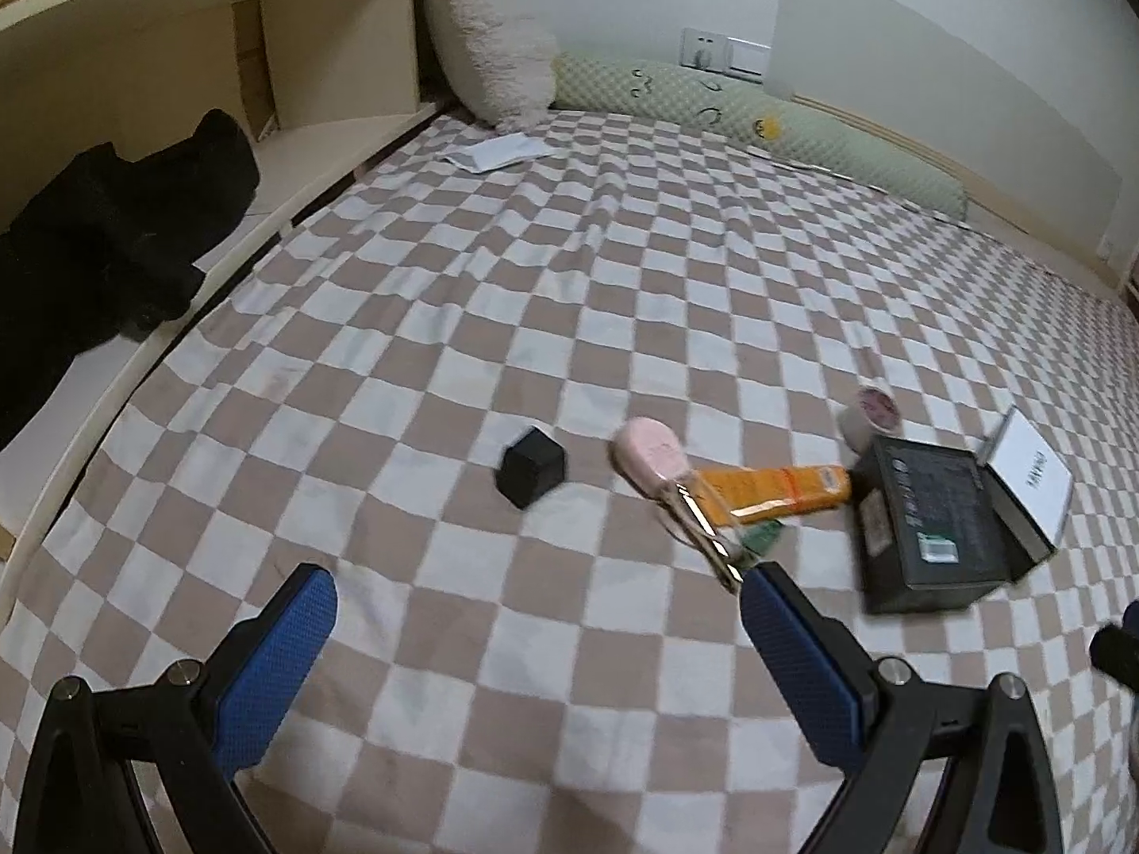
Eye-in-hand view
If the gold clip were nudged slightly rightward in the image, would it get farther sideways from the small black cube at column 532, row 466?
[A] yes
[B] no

[A]

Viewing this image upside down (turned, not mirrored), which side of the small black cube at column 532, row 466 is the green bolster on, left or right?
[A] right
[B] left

[B]

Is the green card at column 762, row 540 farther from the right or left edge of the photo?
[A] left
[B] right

[A]

